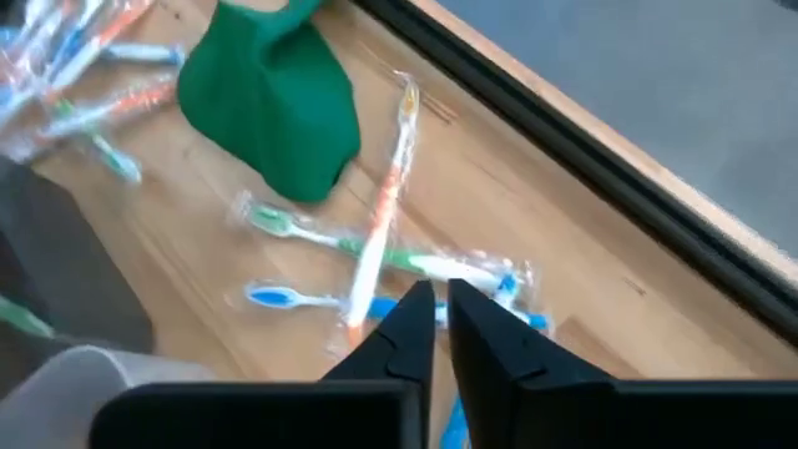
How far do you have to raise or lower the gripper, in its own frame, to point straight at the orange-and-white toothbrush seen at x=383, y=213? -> 29 millimeters down.
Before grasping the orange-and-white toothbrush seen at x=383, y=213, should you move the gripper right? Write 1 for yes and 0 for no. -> 0
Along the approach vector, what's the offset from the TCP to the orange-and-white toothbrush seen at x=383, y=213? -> 148 millimeters.
